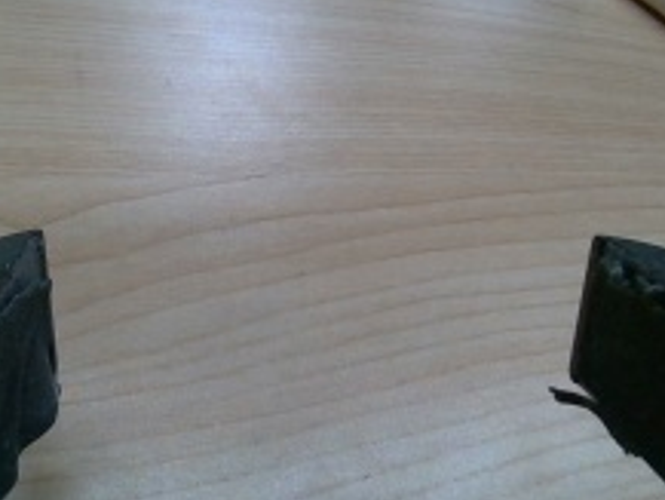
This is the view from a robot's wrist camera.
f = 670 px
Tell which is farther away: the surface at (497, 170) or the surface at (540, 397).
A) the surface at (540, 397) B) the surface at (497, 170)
B
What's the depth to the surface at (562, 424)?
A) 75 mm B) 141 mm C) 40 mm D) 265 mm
B
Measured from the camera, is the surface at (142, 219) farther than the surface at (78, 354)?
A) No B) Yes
B
